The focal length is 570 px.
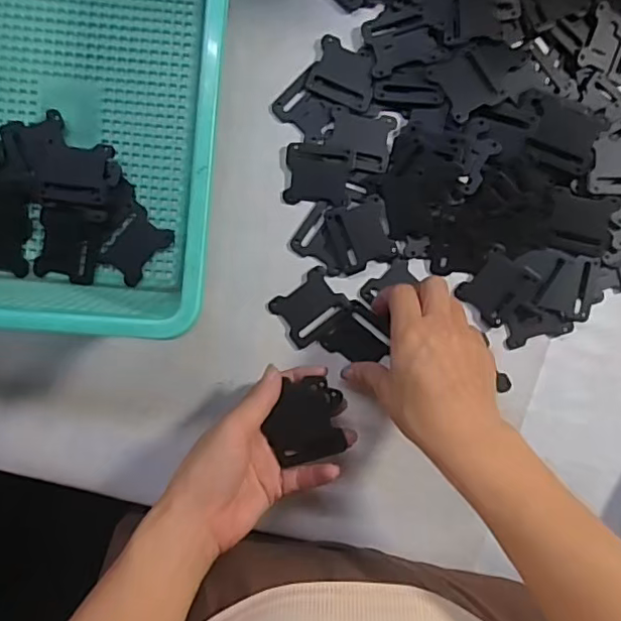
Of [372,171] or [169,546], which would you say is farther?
[372,171]

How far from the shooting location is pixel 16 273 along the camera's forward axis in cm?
41.5

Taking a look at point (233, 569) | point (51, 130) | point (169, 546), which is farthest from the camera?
point (51, 130)

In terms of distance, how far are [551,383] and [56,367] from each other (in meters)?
0.38

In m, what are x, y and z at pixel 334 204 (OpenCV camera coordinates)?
(0.018, -0.079, 0.418)

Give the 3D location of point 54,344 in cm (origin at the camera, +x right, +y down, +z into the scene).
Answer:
(-18.9, 2.5, 41.8)

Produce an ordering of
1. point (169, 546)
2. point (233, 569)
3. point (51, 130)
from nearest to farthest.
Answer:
point (169, 546)
point (233, 569)
point (51, 130)

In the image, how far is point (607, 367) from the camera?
1.451 ft

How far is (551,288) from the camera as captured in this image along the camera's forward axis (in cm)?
42.5

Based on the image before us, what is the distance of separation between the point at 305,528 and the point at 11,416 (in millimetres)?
235

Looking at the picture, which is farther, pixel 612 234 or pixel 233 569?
pixel 612 234

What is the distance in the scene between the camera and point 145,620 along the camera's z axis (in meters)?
0.30

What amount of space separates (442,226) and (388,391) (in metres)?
0.14

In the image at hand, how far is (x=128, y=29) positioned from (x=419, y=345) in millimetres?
310

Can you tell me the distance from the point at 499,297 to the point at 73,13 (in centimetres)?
38.0

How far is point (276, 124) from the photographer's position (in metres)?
0.42

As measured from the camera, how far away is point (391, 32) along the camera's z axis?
1.357ft

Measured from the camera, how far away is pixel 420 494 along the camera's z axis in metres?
0.44

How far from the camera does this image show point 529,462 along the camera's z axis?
31.2 cm

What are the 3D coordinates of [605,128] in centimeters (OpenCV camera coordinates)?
(21.1, -13.0, 40.4)

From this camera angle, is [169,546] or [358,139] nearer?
[169,546]

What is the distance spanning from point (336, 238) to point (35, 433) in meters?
0.27

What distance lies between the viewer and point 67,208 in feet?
1.31
